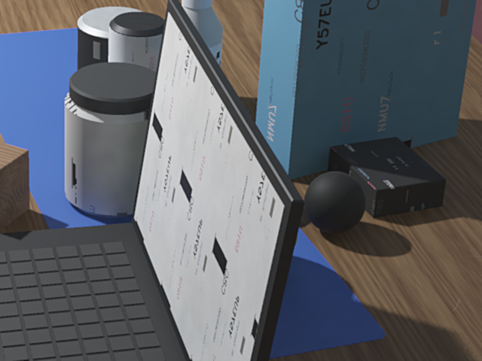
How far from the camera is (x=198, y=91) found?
97.3 cm

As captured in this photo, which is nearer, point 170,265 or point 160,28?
point 170,265

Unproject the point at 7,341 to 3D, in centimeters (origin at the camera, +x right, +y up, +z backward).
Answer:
(-16.8, -11.6, -98.5)

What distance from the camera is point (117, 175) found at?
3.778ft

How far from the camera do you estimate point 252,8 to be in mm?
1643

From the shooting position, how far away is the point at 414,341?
1041 millimetres

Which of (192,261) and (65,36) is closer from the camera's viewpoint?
(192,261)

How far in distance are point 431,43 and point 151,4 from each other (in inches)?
18.09

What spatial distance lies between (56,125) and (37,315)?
13.80 inches

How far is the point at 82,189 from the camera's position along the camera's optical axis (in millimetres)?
1166

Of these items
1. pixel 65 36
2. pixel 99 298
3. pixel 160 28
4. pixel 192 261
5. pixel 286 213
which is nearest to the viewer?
pixel 286 213

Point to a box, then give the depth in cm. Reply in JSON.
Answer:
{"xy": [389, 176], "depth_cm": 121.6}

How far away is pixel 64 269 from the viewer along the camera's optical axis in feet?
3.53

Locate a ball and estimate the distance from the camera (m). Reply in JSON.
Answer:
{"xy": [334, 202], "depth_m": 1.145}

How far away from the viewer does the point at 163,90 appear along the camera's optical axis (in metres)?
1.06

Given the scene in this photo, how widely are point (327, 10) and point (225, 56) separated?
325 mm

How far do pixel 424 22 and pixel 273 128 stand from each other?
0.17m

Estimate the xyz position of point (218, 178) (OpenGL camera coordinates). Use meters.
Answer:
(-0.015, 0.001, -0.919)

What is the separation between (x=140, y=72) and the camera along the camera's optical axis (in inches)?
46.22
